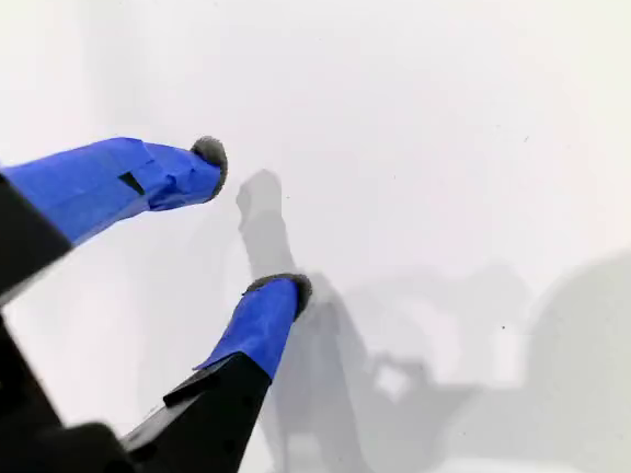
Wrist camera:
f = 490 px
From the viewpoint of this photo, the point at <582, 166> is 4.5 in away.
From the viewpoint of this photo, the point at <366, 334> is 6.0 in away.
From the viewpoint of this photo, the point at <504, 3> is 4.8 in away.
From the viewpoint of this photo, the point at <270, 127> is 6.7 in away.
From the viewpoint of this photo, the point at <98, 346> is 9.1 in away.
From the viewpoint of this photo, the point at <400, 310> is 5.7 in away.
